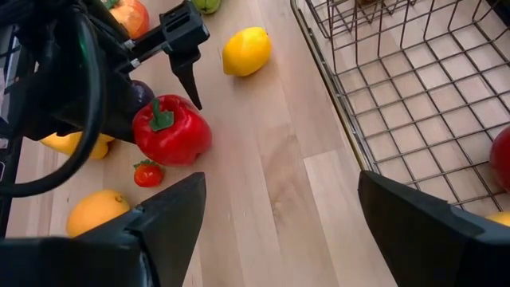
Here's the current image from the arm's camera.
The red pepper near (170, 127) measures 7.3 cm across.
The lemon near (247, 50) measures 6.0 cm across.
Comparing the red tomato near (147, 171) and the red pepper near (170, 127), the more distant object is the red tomato.
